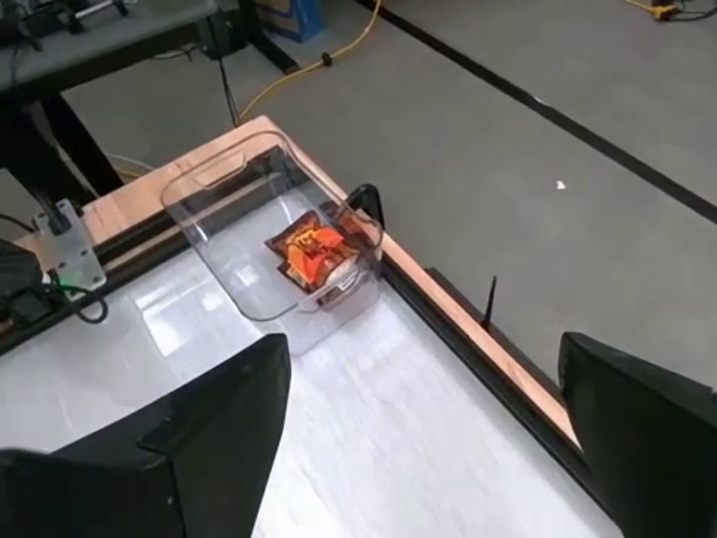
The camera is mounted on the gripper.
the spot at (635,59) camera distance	216 centimeters.
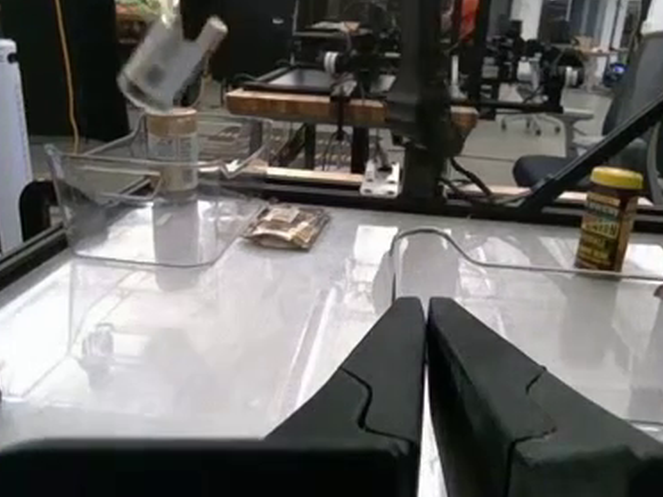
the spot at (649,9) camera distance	364 centimeters.
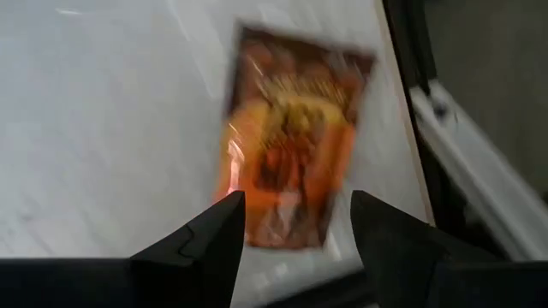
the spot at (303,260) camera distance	20 centimeters.
